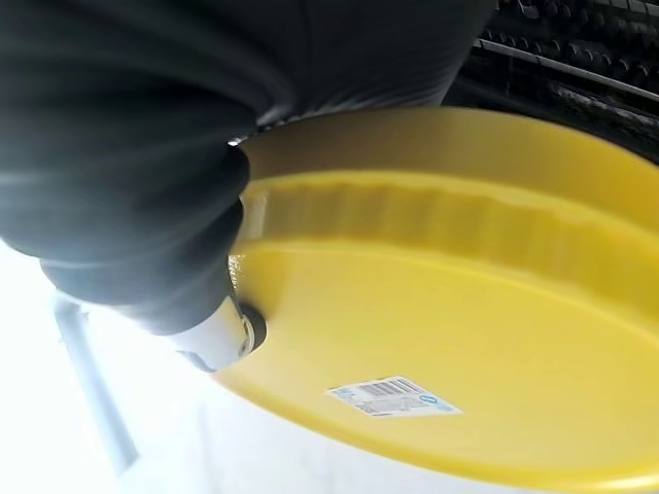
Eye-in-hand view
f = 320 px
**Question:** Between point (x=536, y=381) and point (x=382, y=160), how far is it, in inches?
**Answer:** About 3.9 in.

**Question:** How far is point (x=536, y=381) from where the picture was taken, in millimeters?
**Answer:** It's roughly 114 mm from the lens.

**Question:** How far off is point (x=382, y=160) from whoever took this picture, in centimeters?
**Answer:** 7.3 cm or so.

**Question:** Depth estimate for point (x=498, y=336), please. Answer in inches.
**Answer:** Looks like 4.0 in.

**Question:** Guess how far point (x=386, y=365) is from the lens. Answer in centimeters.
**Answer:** Looks like 14.0 cm.

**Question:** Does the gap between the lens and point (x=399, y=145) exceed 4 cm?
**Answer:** Yes

